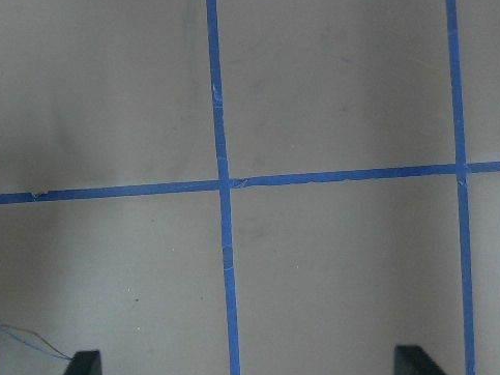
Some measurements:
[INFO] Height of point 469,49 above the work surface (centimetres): 0.0
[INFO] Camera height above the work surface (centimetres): 48.2
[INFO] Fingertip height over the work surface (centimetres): 32.3
